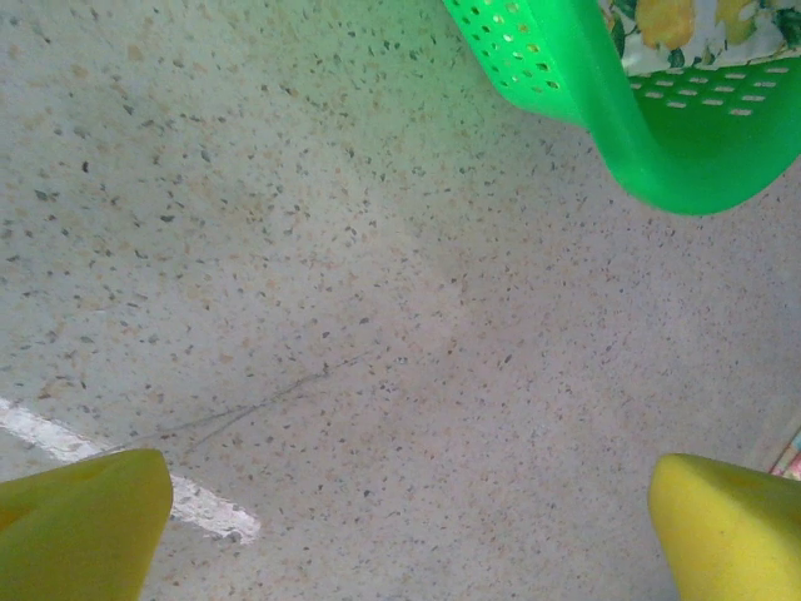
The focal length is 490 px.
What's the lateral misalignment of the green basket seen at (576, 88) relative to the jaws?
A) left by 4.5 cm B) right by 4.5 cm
B

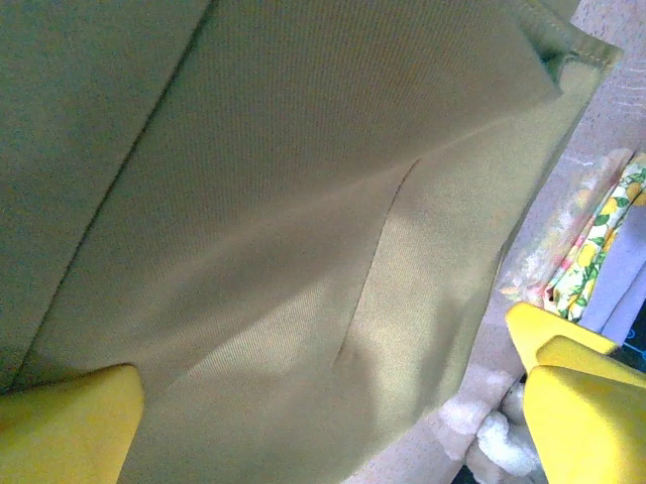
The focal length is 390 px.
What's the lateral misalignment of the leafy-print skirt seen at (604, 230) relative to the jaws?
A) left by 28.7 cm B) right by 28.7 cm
B

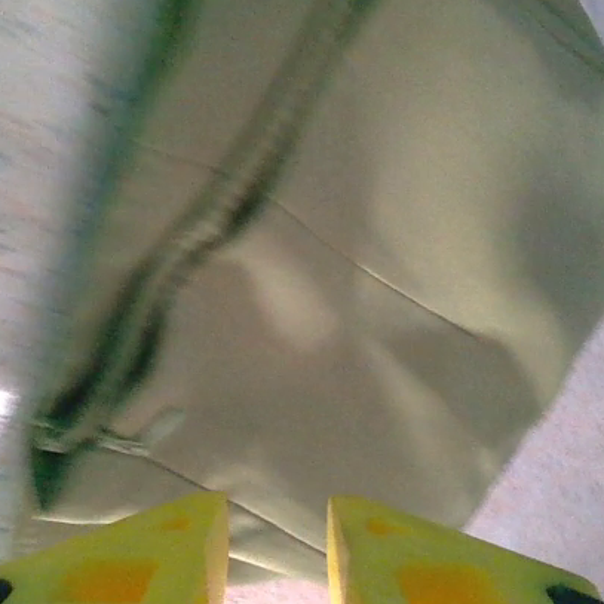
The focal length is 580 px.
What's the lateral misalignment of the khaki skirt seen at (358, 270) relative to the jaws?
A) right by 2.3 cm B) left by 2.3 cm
A

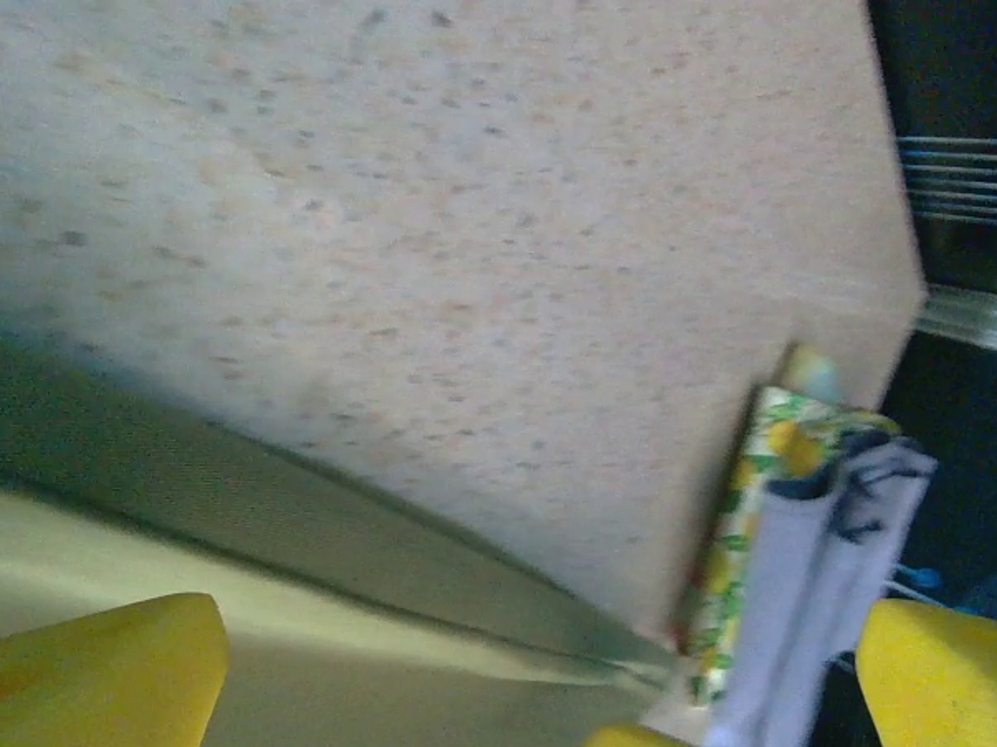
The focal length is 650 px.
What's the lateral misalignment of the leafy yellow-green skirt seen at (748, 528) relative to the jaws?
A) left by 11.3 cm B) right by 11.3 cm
B

